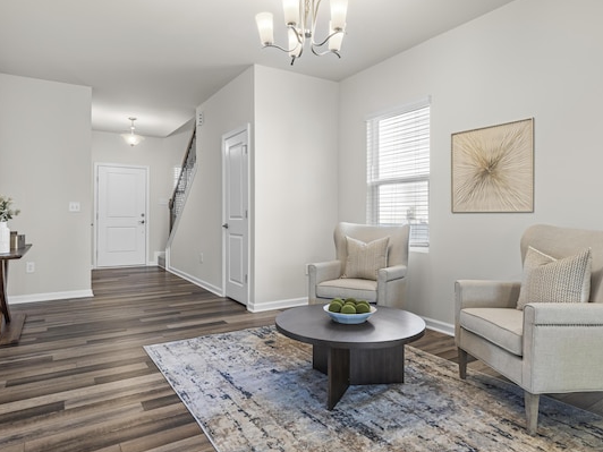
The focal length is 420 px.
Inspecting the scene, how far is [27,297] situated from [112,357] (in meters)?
2.64

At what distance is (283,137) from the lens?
465 centimetres

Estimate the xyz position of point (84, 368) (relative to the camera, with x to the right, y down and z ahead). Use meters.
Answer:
(-1.47, 0.97, 2.84)

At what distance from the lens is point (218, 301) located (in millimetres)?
4988

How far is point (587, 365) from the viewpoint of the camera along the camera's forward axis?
2.02 metres

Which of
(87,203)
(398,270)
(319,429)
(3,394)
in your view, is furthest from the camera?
(87,203)

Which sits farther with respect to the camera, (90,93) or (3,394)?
(90,93)

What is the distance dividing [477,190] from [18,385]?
3.52 m

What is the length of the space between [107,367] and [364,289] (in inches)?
78.0

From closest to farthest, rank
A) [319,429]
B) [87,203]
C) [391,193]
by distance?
[319,429], [391,193], [87,203]

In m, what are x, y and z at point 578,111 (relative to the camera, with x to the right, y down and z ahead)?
(1.84, -0.76, 2.78)

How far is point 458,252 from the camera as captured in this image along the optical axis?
142 inches

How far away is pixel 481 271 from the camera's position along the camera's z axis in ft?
11.2

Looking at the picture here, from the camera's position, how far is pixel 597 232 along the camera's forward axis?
2.40 meters

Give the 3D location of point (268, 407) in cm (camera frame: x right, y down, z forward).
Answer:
(-18, 98, 227)

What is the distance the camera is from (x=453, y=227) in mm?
3647

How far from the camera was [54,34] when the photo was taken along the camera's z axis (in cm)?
373

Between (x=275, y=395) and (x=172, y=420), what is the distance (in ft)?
1.90

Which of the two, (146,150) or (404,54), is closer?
(404,54)

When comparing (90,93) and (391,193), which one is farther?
(90,93)

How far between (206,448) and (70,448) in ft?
1.99

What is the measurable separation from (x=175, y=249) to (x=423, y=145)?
4859 mm

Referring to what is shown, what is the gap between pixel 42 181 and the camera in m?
4.98
